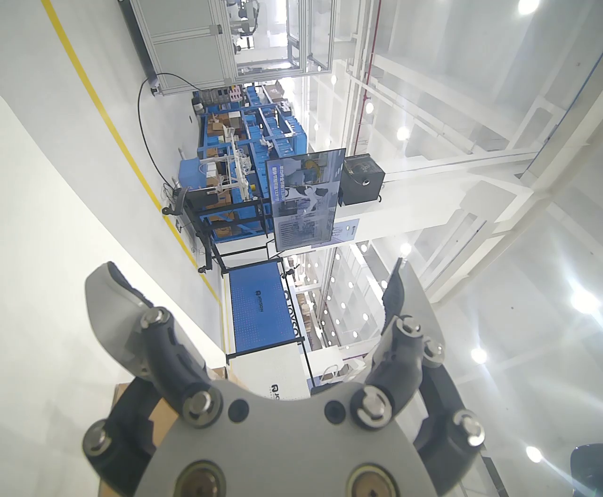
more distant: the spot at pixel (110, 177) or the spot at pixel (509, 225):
the spot at pixel (509, 225)
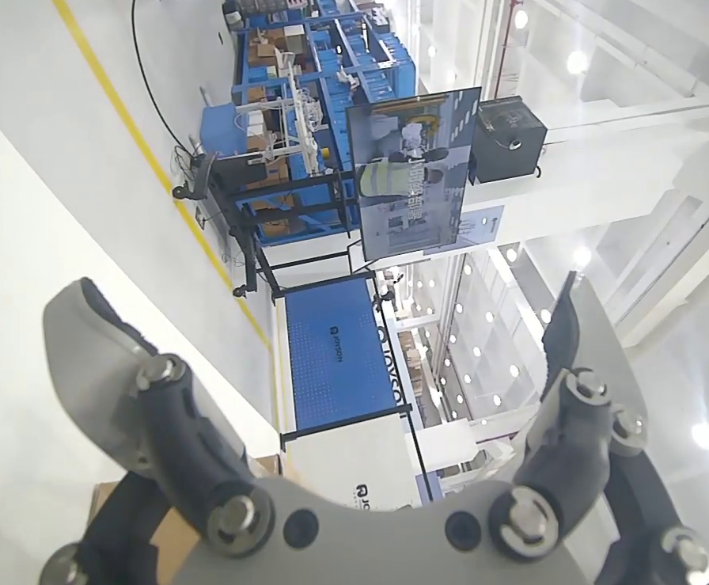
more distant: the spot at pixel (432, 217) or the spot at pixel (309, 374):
the spot at pixel (309, 374)
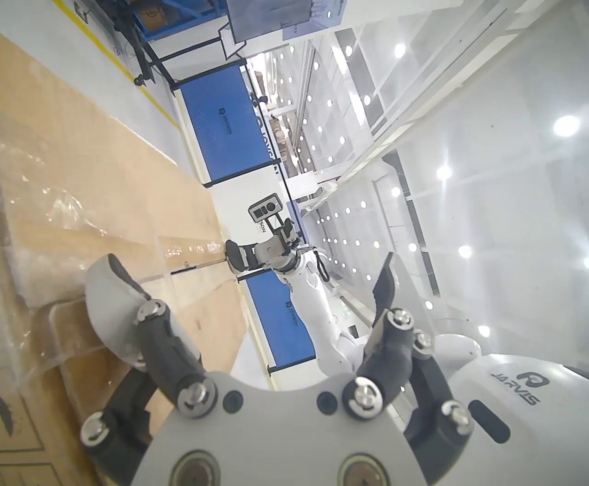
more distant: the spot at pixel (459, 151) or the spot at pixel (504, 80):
the spot at pixel (459, 151)
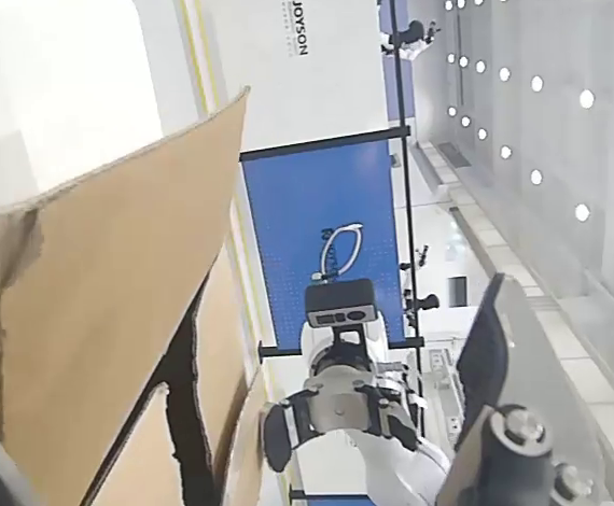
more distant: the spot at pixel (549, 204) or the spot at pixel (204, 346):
the spot at pixel (549, 204)
